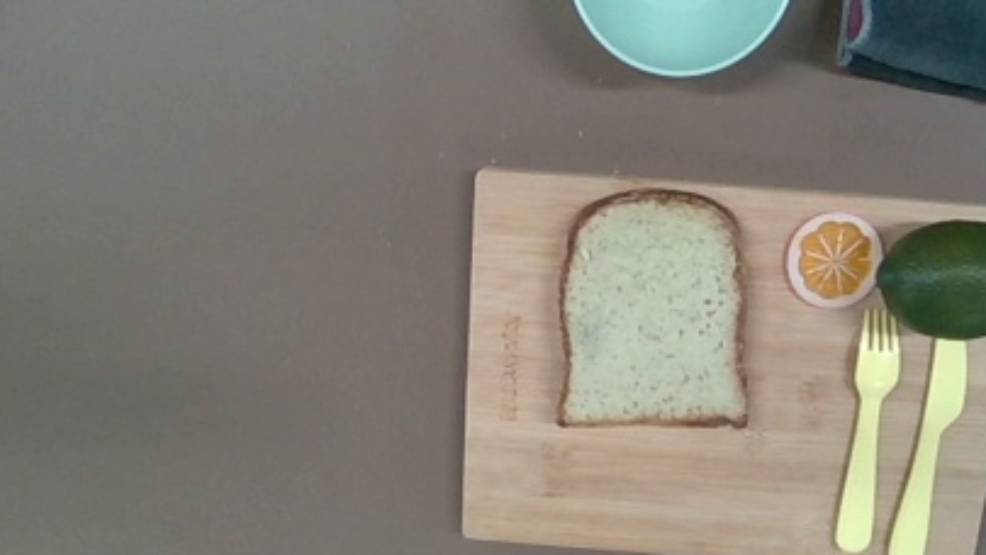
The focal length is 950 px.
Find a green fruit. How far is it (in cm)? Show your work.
Position in the image: (960, 278)
Edge pixels: (956, 336), (966, 222)
Apparent span = sqrt((966 - 956)^2 + (336 - 222)^2) = 114 px
True span ≈ 6.2 cm
Depth = focal length * true span / apparent span = 950 * 6.2 / 114 = 51.7 cm
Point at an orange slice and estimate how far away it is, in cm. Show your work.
Position in the image: (836, 251)
Edge pixels: (835, 212), (835, 307)
Apparent span = 307 - 212 = 95 px
True span ≈ 5.6 cm
Depth = focal length * true span / apparent span = 950 * 5.6 / 95 = 56.0 cm
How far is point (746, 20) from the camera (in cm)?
50.8
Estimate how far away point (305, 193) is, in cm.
57.2
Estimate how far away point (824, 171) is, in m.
0.56
